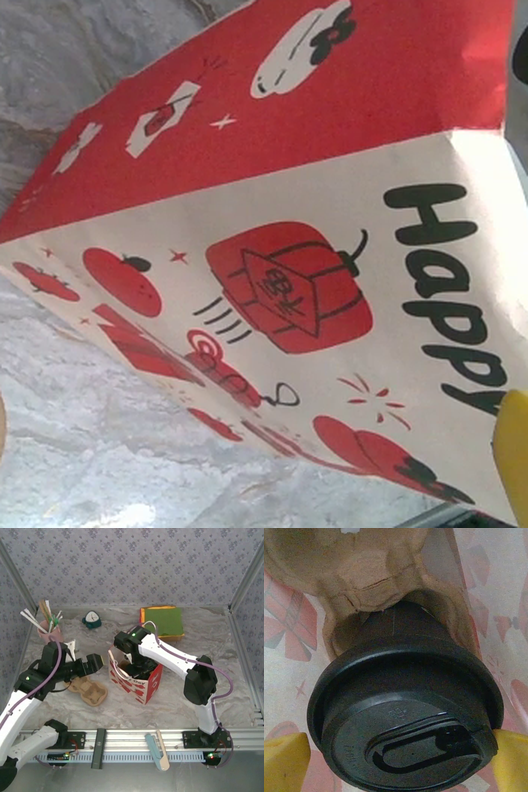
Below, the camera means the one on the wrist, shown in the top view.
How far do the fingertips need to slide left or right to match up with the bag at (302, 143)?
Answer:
2.5 cm to the right, more or less.
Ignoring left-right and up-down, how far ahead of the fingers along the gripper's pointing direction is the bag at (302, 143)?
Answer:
6.3 cm along the approach axis.
